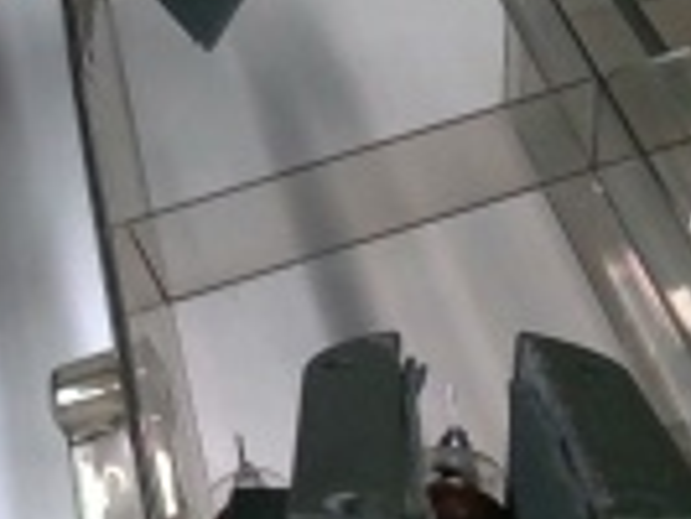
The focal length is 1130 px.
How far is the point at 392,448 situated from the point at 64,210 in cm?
19.9

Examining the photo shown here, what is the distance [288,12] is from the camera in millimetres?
304

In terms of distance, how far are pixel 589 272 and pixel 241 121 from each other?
0.095m

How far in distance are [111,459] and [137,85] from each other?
180 mm

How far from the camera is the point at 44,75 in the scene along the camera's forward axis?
298 mm

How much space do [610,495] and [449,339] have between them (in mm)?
159

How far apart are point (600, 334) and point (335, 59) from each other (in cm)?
10.6

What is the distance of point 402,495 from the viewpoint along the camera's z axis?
7.6 centimetres

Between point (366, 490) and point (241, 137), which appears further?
point (241, 137)

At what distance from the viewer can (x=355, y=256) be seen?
9.84 inches

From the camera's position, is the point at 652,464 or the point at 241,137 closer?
the point at 652,464

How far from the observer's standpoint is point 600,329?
0.230 meters

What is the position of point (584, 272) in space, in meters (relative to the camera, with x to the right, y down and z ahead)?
(0.050, 0.003, 0.240)

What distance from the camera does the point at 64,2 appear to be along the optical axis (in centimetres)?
16.8

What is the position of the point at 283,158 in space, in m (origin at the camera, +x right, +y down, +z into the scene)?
(-0.015, -0.024, 0.271)

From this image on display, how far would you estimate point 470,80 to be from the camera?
28.2 cm

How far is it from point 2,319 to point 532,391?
0.587ft

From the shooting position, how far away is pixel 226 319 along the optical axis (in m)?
0.243

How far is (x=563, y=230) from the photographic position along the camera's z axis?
24.7cm

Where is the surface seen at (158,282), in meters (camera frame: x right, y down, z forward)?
(-0.026, 0.003, 0.157)
